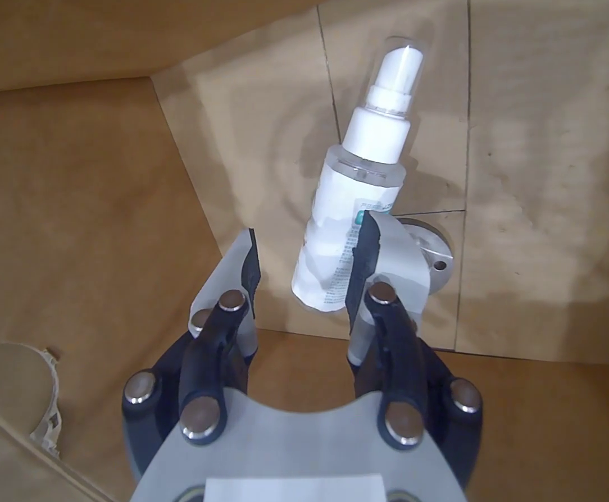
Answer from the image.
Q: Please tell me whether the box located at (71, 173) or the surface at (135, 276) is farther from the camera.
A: the surface at (135, 276)
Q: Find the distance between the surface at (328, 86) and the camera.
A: about 13.1 cm
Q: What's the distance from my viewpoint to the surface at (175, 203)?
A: about 18.4 cm
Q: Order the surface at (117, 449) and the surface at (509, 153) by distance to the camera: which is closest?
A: the surface at (509, 153)
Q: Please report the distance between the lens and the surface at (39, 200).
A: about 11.3 cm
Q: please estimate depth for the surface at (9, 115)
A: about 10.2 cm
